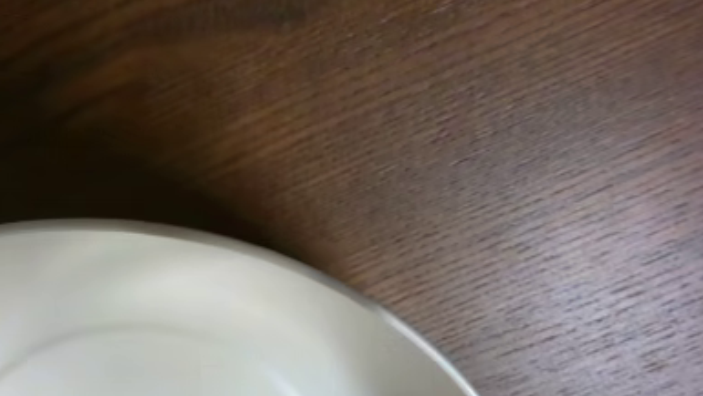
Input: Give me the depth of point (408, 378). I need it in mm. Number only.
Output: 165
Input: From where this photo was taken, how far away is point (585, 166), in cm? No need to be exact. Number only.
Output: 17
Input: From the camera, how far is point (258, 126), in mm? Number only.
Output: 153
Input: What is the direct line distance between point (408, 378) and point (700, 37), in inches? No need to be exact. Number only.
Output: 5
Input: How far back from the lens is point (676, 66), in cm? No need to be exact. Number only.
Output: 17
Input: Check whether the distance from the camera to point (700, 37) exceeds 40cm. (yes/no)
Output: no
